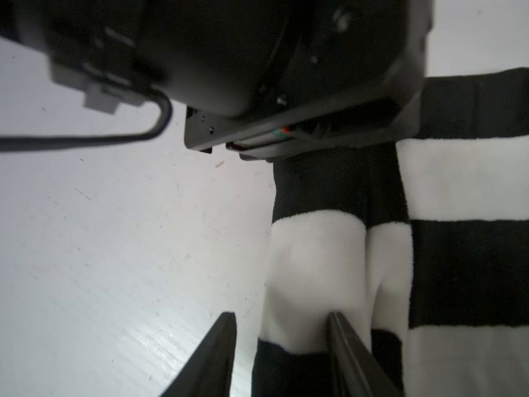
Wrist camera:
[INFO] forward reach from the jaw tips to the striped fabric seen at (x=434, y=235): 0.059m.
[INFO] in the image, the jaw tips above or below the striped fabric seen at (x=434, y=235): Below.
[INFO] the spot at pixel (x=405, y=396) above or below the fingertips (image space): Below.
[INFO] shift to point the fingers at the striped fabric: Right 0.102m, then up 0.001m.
